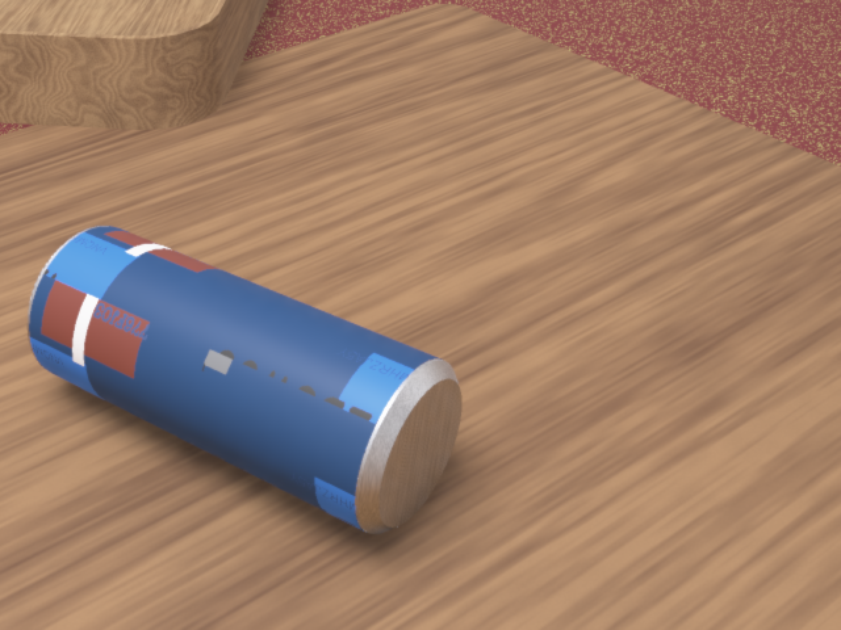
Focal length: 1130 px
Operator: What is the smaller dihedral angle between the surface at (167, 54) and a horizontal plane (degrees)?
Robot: 90 deg
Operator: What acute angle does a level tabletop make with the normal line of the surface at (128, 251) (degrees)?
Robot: 85 deg
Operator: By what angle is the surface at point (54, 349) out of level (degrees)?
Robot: 87 deg
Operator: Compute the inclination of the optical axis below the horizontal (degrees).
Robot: 36 deg
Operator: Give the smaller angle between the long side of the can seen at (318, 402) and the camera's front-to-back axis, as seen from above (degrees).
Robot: 61 deg
